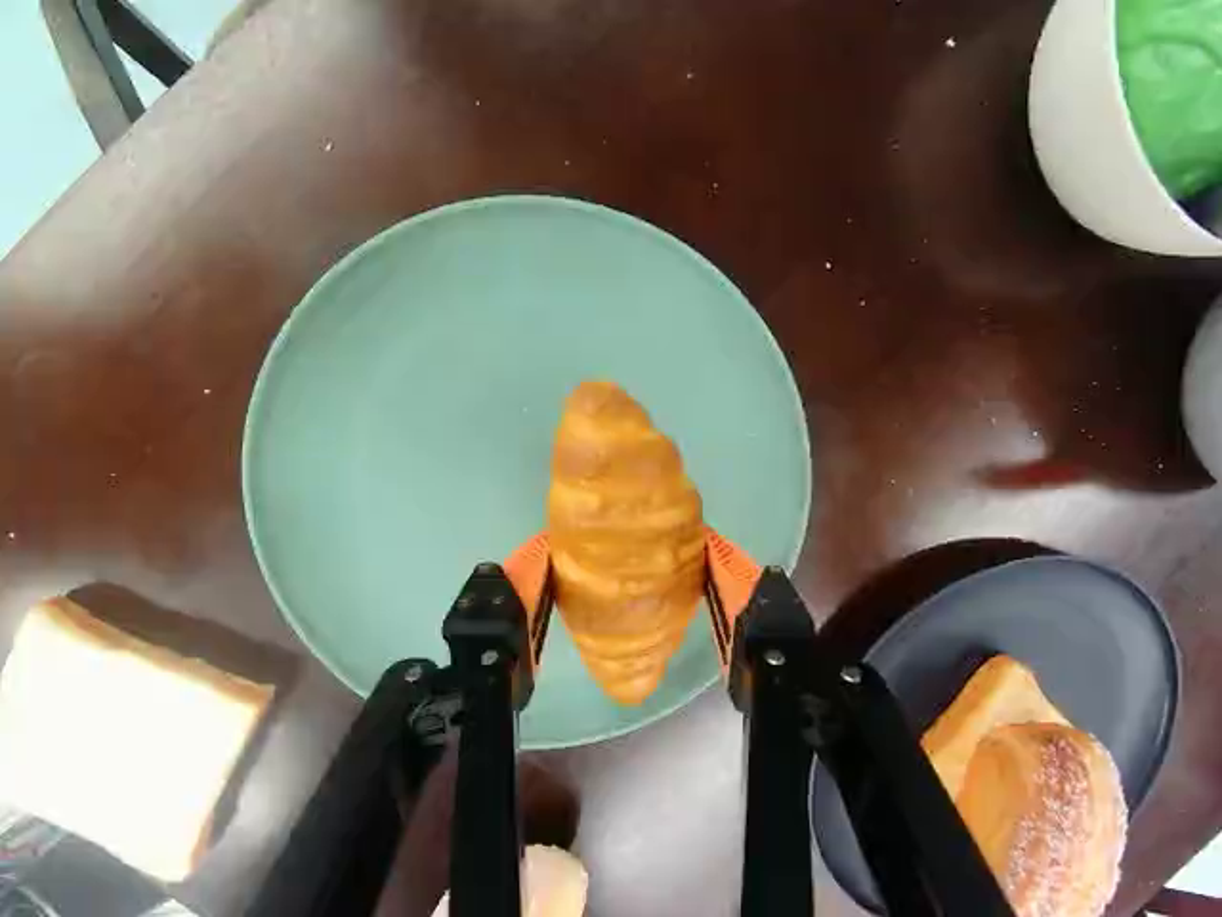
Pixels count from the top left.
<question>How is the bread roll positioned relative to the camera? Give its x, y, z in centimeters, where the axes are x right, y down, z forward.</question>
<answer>(20.2, 15.8, 21.4)</answer>
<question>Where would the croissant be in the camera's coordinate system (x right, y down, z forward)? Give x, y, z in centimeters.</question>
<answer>(-0.1, 1.7, 15.2)</answer>
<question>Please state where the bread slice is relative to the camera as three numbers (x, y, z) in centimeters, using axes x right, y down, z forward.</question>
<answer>(-23.6, 12.2, 20.1)</answer>
